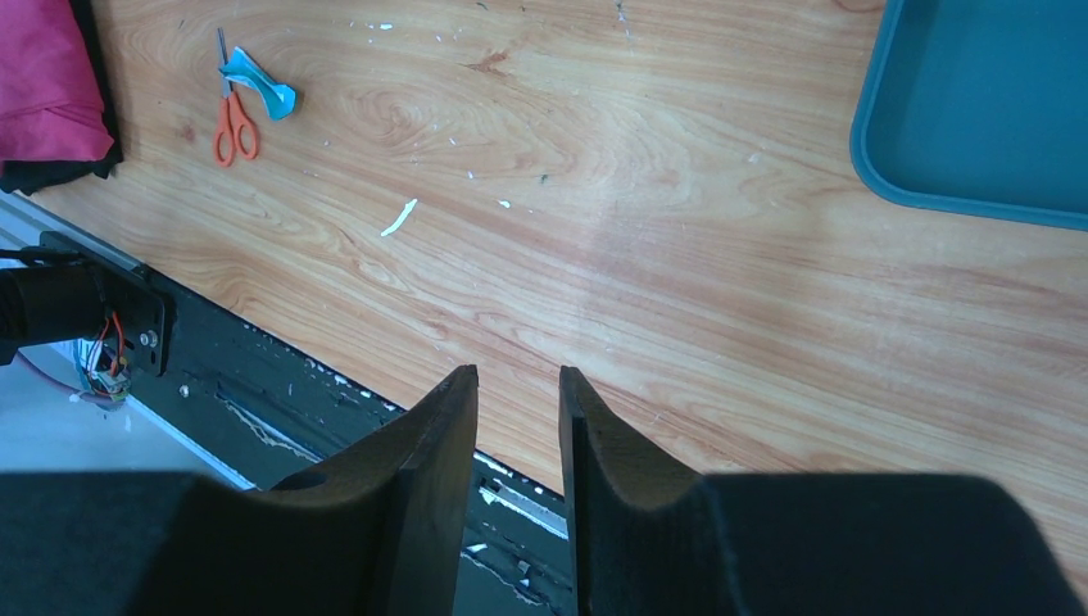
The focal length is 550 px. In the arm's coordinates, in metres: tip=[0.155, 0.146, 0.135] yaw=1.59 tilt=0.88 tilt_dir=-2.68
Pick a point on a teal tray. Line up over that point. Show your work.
Teal tray: at (988, 116)
Where the gripper would land: (648, 324)
Error right in the image: about 0.121 m
Error up in the image: about 0.081 m
Image right, in the arm's axes = (cos(yaw), sin(yaw)) = (cos(1.59), sin(1.59)) = (-0.019, 1.000)
Image up, in the arm's axes = (-sin(yaw), cos(yaw)) = (-1.000, -0.019)
Move = error right * image right + error up * image up = 0.121 * (-0.019, 1.000) + 0.081 * (-1.000, -0.019) = (-0.083, 0.119) m
Target = tip + move = (0.155, 0.146) + (-0.083, 0.119) = (0.072, 0.265) m
Distance to move = sqrt((-0.083)^2 + 0.119^2) = 0.145 m
Lined up before moving (within 0.02 m)? 0.145 >= 0.02, so no
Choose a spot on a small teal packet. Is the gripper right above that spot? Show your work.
Small teal packet: at (262, 80)
Where the gripper would land: (648, 324)
Error right in the image: about -0.249 m
Error up in the image: about 0.143 m
Image right, in the arm's axes = (cos(yaw), sin(yaw)) = (cos(1.59), sin(1.59)) = (-0.019, 1.000)
Image up, in the arm's axes = (-sin(yaw), cos(yaw)) = (-1.000, -0.019)
Move = error right * image right + error up * image up = -0.249 * (-0.019, 1.000) + 0.143 * (-1.000, -0.019) = (-0.138, -0.252) m
Target = tip + move = (0.155, 0.146) + (-0.138, -0.252) = (0.017, -0.106) m
Distance to move = sqrt((-0.138)^2 + (-0.252)^2) = 0.287 m
Lined up (within 0.02 m)? 0.287 >= 0.02, so no
